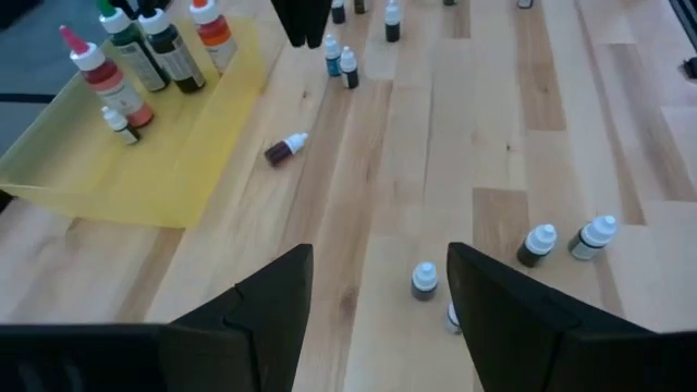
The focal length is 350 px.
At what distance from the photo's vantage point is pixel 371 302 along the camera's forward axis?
276 millimetres

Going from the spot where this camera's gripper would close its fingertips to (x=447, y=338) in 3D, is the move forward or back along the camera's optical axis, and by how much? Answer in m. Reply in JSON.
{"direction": "forward", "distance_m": 0.146}

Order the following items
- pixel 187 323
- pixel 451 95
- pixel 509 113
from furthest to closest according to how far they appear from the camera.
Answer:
pixel 451 95, pixel 509 113, pixel 187 323

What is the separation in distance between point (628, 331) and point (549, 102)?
1.210 ft

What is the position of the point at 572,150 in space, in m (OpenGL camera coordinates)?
(0.208, 0.046, -0.329)

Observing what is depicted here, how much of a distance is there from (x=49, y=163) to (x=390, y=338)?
0.389 m

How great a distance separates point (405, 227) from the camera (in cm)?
30.8

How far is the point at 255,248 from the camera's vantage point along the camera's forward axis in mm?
316

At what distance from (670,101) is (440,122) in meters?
0.225

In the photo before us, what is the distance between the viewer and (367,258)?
0.297 meters

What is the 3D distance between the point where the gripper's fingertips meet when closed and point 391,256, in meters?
0.189

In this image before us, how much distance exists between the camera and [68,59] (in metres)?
2.226

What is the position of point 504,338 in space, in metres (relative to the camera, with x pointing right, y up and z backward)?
(0.032, -0.029, -0.073)

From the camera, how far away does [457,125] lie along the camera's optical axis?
364 millimetres

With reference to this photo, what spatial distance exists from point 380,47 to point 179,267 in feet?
1.145

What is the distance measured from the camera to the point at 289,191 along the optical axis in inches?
13.61

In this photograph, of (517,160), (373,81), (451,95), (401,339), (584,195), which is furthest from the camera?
(373,81)

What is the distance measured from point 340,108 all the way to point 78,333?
0.383m

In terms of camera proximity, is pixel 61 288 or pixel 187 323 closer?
pixel 187 323

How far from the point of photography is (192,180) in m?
0.323

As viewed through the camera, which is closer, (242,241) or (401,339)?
(401,339)

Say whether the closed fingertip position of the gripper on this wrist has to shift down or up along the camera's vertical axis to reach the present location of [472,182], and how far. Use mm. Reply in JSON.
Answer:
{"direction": "up", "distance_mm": 35}

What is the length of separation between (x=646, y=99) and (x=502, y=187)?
0.614 ft

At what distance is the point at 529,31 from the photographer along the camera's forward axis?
434 mm

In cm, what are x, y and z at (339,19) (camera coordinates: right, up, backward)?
(-1.6, 25.2, -49.1)

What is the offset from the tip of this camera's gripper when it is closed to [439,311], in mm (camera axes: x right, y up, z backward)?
(57, -66, -156)

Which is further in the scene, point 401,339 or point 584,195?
point 584,195
